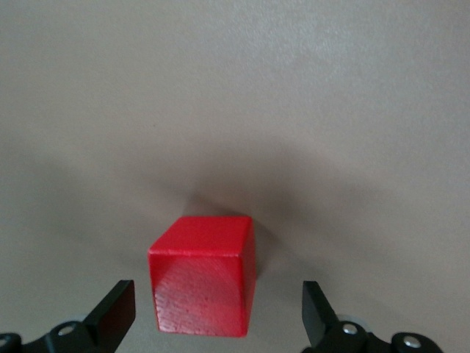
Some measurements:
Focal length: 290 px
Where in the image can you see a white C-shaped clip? can't see any white C-shaped clip
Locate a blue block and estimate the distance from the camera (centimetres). blue block not found
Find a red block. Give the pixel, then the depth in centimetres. column 203, row 282, 14 centimetres
